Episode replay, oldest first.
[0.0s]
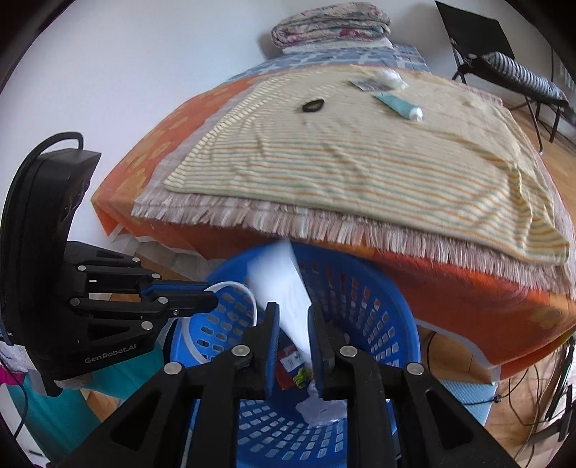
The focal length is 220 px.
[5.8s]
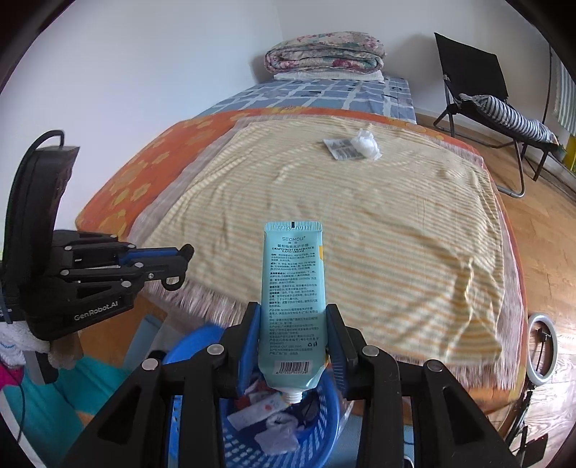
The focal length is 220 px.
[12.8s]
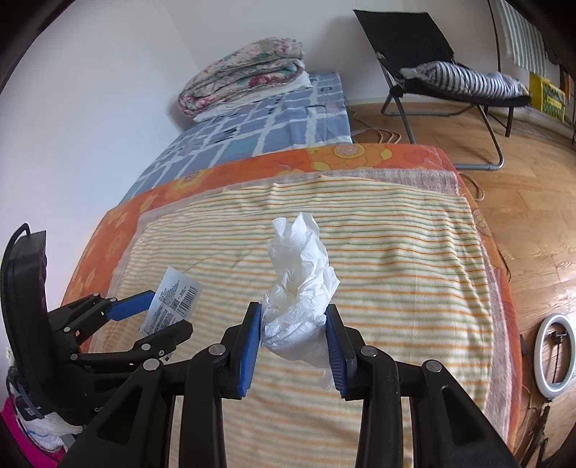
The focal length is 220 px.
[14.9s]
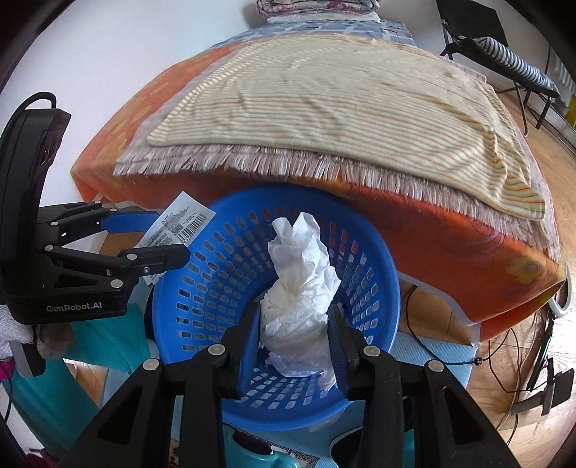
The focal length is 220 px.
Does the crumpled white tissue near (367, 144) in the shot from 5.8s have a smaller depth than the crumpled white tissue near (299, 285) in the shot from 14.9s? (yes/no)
No

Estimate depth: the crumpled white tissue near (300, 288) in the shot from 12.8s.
11.1 cm

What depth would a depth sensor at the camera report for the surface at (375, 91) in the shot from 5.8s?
77.8 cm

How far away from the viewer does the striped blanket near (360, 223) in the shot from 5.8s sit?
27.4 cm

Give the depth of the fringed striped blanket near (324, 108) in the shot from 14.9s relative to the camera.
20.4 cm

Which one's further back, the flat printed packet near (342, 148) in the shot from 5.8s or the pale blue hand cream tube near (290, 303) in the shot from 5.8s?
The flat printed packet

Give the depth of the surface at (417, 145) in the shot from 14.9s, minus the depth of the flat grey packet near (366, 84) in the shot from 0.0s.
-14.1 cm

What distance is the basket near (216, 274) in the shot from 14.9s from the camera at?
31.4 cm

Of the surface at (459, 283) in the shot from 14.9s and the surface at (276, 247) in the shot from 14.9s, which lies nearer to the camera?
The surface at (276, 247) in the shot from 14.9s

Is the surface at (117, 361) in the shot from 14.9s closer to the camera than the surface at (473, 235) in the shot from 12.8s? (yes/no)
No

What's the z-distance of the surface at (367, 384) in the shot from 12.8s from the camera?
6.2 cm

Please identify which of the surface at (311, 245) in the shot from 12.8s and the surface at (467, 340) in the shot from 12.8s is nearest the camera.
The surface at (311, 245) in the shot from 12.8s

